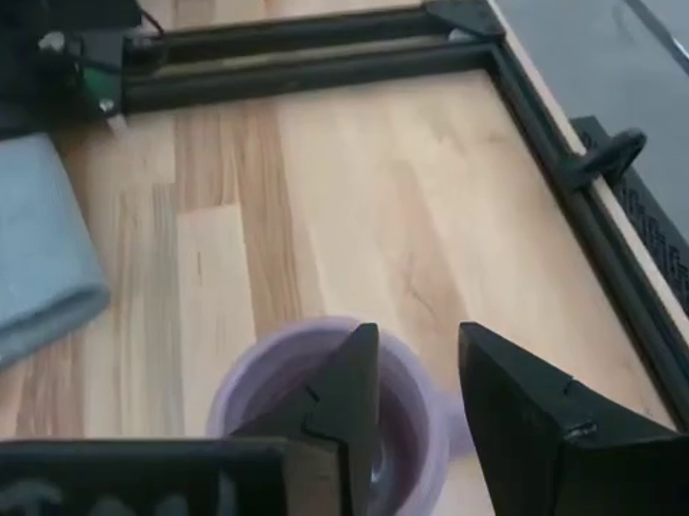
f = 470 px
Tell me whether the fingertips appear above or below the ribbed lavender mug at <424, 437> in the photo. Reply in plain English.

The fingertips appear above the ribbed lavender mug at <424, 437> in the photo.

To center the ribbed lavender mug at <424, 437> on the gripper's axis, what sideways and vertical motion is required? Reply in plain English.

The alignment correction needed for the ribbed lavender mug at <424, 437> in the tool frame is 8 mm to the right and 67 mm down.

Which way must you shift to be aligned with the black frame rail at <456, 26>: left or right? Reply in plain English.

Horizontally, the black frame rail at <456, 26> is offset from the gripper to the right.

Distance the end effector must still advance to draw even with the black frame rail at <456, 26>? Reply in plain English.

To be level with the black frame rail at <456, 26>, the gripper must still advance 380 mm.

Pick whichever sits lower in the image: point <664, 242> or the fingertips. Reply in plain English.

The fingertips are lower in the image.

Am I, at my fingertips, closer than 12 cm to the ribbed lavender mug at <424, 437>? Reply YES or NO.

YES

